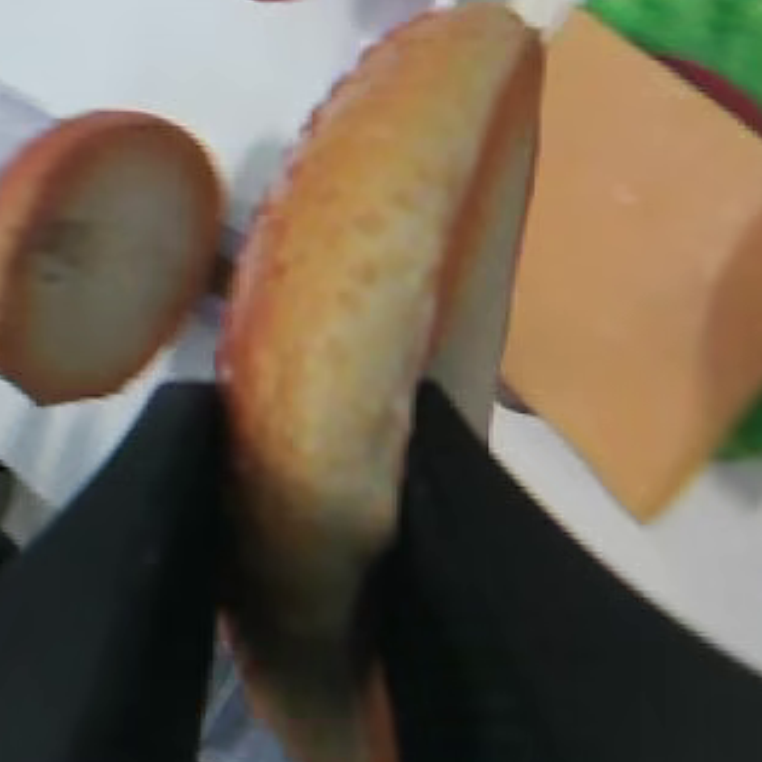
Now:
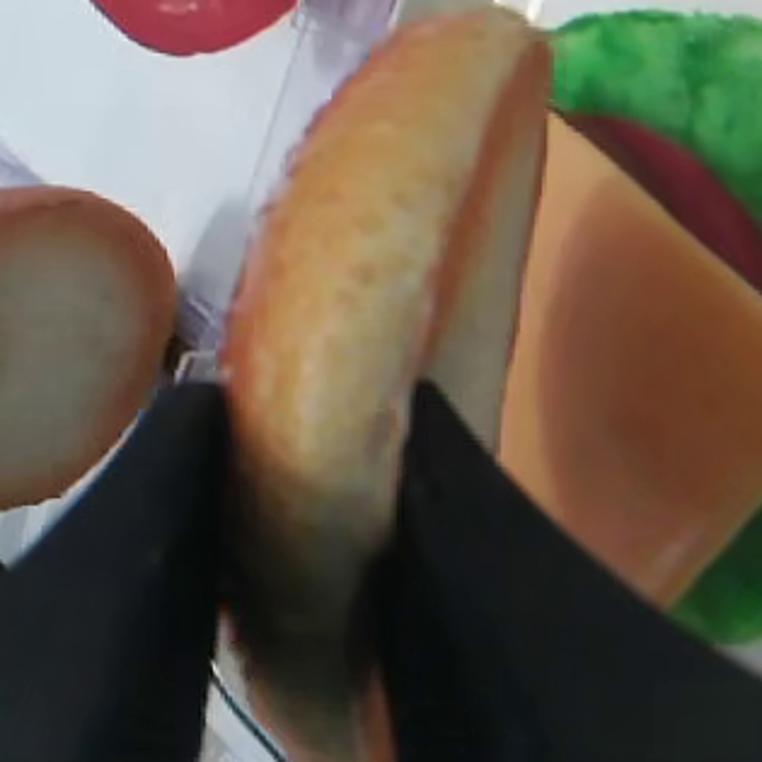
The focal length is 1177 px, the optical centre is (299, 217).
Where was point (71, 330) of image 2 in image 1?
[145, 241]
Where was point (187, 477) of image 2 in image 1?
on the gripper
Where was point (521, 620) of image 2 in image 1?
on the gripper
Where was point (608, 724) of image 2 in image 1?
on the gripper
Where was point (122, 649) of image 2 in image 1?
on the gripper
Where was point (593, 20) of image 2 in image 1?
out of view
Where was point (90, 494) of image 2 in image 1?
on the gripper
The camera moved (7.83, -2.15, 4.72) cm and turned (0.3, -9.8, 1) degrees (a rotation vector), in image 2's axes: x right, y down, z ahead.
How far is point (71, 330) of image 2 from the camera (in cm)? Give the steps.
Match in image 1: (145, 241)
Lens distortion: small
Corrected for the turn = (145, 241) rotated by (-0.3, 9.8, -1) degrees = (348, 248)
Shift in x = 348 - 71 = 277 px
Pixels from centre = 348 - 299 = 49 px
Depth = (focal length * move right - pixels from centre * move ahead) / shift = (1177 * 7.83 - 49 * 4.72) / 277 = (9215.91 - 231.28) / 277 = 8984.63 / 277 = 32.4 cm
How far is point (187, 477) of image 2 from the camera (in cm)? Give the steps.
Match in image 1: it moves with the camera, so can't triangulate
Estimated depth ≈ 9.6 cm
